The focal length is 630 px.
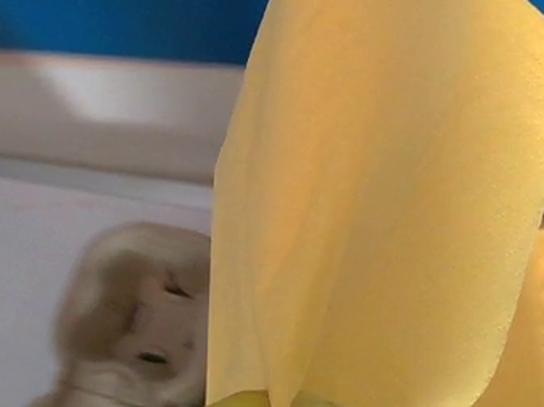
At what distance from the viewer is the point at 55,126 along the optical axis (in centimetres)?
49.3

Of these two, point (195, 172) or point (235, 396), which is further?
point (195, 172)

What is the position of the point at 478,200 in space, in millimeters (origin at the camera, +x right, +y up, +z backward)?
(41, 1, -124)

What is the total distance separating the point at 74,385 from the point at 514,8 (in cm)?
32.1

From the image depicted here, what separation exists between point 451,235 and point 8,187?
1.586 feet

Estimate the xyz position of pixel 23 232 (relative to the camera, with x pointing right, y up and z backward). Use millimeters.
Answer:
(-200, -23, -506)

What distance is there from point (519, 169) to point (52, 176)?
1.538 feet

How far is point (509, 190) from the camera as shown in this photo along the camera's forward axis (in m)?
0.13

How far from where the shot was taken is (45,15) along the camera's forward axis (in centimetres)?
36.8

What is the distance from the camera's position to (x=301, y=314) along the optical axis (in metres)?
0.09

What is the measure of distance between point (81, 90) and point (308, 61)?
0.36 meters

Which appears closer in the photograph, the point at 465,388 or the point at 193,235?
the point at 465,388

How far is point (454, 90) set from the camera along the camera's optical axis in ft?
0.39

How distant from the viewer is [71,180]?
52.6 cm

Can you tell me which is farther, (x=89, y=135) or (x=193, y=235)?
(x=89, y=135)

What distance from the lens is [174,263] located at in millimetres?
393

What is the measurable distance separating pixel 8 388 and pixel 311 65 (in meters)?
0.42

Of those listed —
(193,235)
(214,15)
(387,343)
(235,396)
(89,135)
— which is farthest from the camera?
(89,135)

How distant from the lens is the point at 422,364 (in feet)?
0.41

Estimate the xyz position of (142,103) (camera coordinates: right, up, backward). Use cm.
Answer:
(-8.8, 6.8, -42.8)

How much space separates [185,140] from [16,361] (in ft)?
0.66

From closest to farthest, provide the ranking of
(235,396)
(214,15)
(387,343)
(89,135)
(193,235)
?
1. (235,396)
2. (387,343)
3. (214,15)
4. (193,235)
5. (89,135)

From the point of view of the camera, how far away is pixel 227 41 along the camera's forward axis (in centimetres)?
34.5
